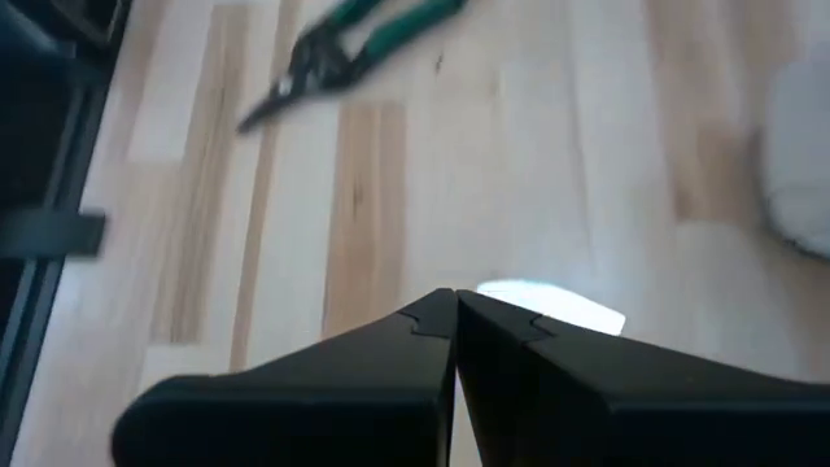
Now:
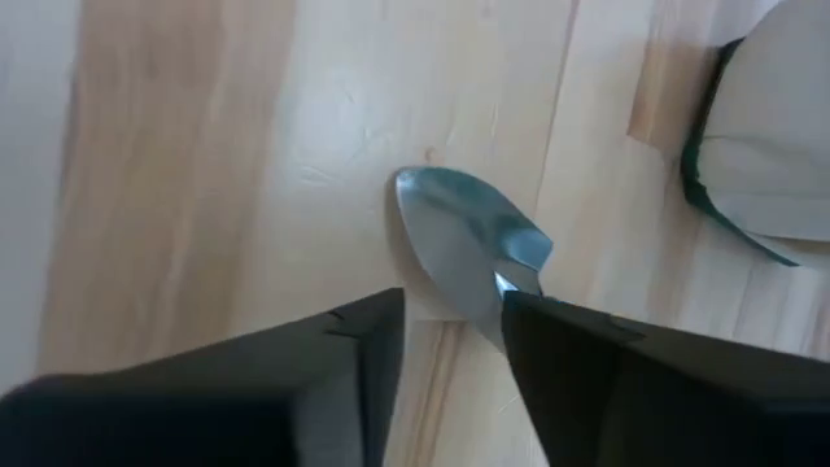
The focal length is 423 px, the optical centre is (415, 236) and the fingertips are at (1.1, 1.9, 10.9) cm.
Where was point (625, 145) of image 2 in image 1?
[680, 231]
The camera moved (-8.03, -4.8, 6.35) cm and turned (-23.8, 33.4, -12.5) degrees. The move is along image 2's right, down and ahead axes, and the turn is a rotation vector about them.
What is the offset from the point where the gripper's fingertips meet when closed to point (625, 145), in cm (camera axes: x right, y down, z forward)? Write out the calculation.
In image 1: (680, 231)
Lens distortion: small
With the camera's turn undone = (680, 231) rotated by (23.8, -33.4, 12.5) degrees = (426, 85)
Disparity in x = 426 − 625 = -199 px
Pixels from centre = 426 − 415 = 11 px
Depth = (focal length × move right − pixels from centre × move ahead) / disparity = (423 × (-8.03) − 11 × 6.35) / (-199) = (-3396.69 − 69.85) / (-199) = -3466.54 / (-199) = 17.4 cm
Right of the camera = (x − centre x) × depth / focal length = (625 − 415) × 17.4 / 423 = 8.6 cm
Down from the camera = (y − centre y) × depth / focal length = (145 − 236) × 17.4 / 423 = -3.7 cm
Offset = (right, down, depth) − fingertips = (8.6, -3.7, 17.4) − (1.1, 1.9, 10.9) = (7.5, -5.6, 6.5) cm
Would the fingertips close on that exact spot? no
